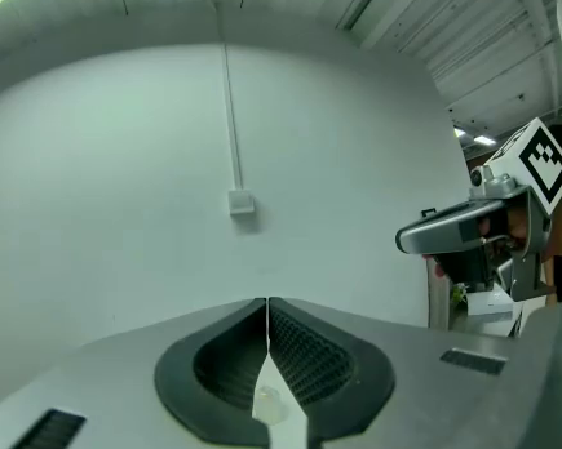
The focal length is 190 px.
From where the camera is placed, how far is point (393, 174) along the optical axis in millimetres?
940

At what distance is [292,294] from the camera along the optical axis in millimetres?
724

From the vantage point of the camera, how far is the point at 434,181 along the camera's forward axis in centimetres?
107.5

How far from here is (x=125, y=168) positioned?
0.557 meters

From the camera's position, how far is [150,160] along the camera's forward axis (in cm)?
58.8

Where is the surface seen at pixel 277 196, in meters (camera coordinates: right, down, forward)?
(-0.014, -0.105, 0.728)

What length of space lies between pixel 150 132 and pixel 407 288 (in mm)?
1388

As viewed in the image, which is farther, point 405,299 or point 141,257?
point 405,299

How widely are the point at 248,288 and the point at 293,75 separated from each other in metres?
0.981

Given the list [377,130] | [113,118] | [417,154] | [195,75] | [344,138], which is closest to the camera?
[113,118]

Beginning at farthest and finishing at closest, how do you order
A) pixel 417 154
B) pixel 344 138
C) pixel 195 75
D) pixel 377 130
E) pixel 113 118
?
pixel 417 154
pixel 377 130
pixel 344 138
pixel 195 75
pixel 113 118

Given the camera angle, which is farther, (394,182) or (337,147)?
(394,182)

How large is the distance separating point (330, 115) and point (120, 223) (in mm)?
990

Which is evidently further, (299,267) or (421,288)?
(421,288)

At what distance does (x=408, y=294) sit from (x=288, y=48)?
4.824 ft

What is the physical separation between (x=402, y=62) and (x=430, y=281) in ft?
5.400

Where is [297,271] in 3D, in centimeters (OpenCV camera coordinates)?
(6.4, 18.0, 73.6)

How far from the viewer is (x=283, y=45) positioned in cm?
79.8

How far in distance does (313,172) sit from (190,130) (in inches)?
20.29

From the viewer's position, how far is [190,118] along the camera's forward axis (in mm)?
639

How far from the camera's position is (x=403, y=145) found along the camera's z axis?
3.265ft

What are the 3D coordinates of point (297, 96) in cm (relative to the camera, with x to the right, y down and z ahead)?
(8.5, -59.4, 79.2)

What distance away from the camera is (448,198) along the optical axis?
1.124m
